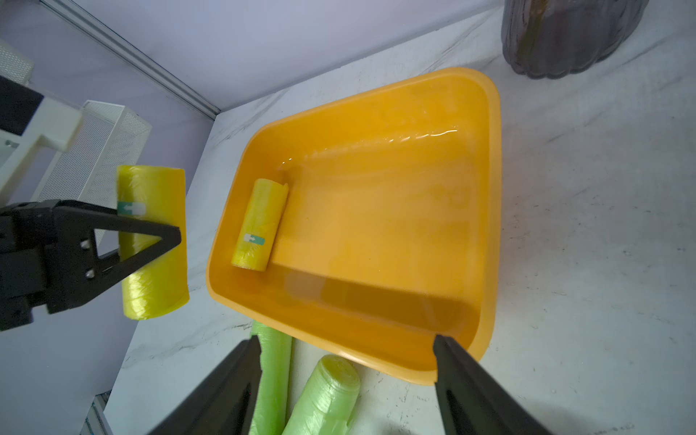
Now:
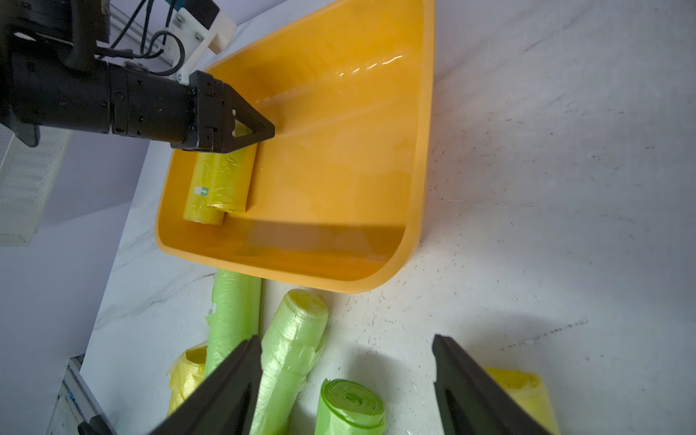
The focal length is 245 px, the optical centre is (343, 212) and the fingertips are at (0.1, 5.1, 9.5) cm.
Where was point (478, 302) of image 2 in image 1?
[515, 390]
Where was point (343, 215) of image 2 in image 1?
[394, 280]
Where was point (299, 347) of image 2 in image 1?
[333, 420]
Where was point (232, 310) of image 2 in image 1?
[264, 371]
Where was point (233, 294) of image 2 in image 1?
[266, 353]
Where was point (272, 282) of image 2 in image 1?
[304, 343]
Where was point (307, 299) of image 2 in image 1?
[339, 368]
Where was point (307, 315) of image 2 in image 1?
[341, 387]
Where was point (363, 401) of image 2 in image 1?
out of view
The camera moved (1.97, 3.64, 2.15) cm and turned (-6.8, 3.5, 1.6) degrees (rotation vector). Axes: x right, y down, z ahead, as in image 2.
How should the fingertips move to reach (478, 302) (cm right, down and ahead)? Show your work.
In image 1: (515, 390)
Lens distortion: small, but non-square pixels can throw off triangulation
Depth by eye ≈ 18.8 cm
Right of the camera ≈ 10.4 cm
Down from the camera ≈ 6.5 cm
Offset = (right, down, depth) − fingertips = (10.4, 6.5, 18.8) − (0.1, 5.1, 9.5) = (10.3, 1.4, 9.3) cm
Between the fingers? no
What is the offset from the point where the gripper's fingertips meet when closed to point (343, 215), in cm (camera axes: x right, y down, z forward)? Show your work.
In image 1: (394, 280)
Lens distortion: small, but non-square pixels can throw off triangulation
Depth by eye ≈ 26.3 cm
Right of the camera = (x − centre x) × depth / focal length = (343 − 343) × 26.3 / 245 = 0.0 cm
Down from the camera = (y − centre y) × depth / focal length = (215 − 212) × 26.3 / 245 = 0.3 cm
Offset = (right, down, depth) − fingertips = (0.0, 0.3, 26.3) − (0.1, 5.1, 9.5) = (-0.1, -4.8, 16.8) cm
Between the fingers? no
